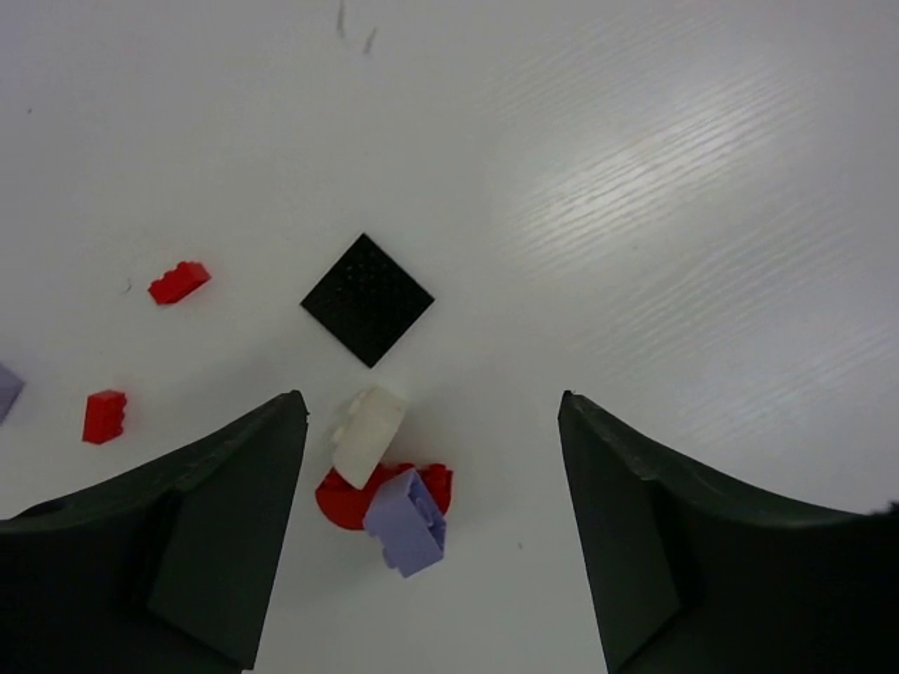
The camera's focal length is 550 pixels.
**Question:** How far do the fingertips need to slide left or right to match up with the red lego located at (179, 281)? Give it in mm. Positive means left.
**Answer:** 124

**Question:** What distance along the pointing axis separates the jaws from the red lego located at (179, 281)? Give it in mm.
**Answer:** 108

